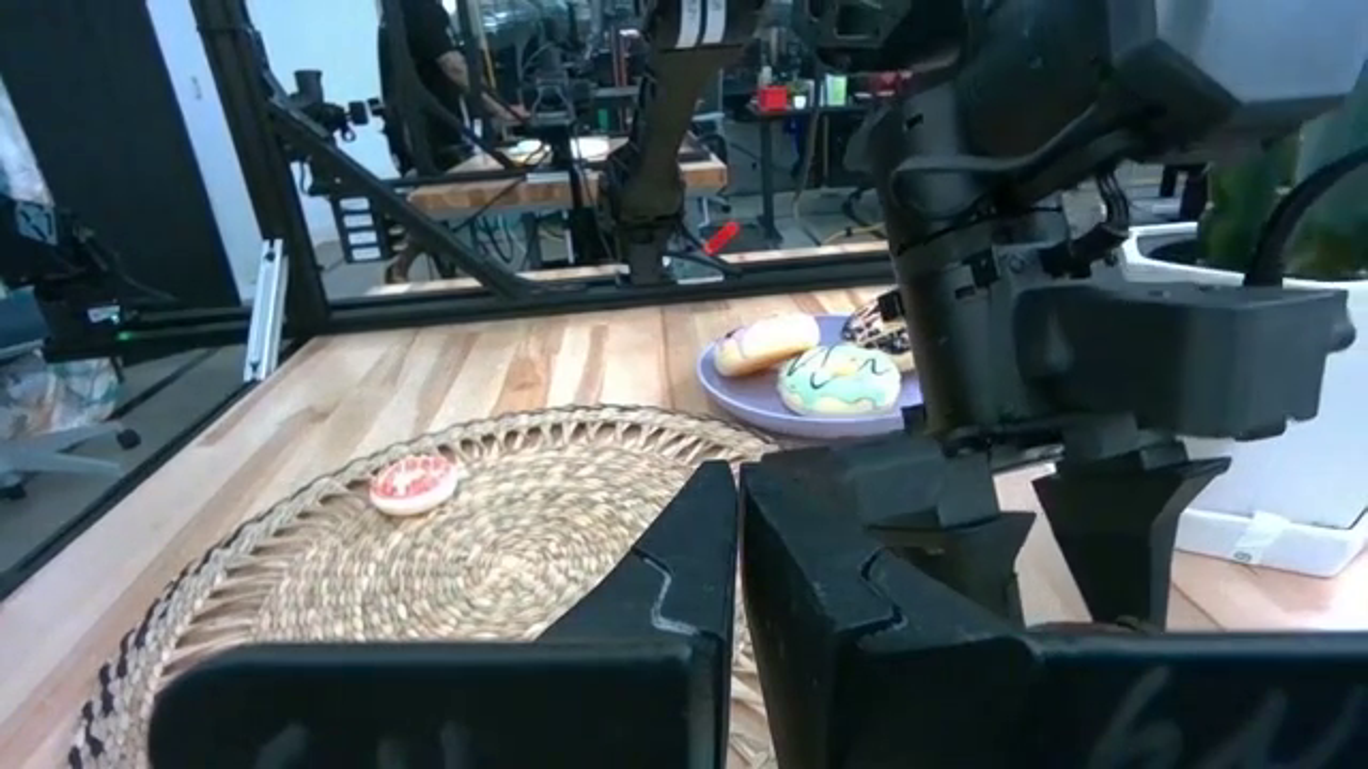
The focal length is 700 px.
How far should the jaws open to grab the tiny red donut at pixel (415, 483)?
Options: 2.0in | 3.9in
2.0in
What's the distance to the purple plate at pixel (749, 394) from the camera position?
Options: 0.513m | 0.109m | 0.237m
0.513m
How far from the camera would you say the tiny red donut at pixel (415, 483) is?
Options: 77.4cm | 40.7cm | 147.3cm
40.7cm
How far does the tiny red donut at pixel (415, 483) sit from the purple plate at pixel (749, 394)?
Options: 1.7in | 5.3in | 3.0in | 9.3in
9.3in
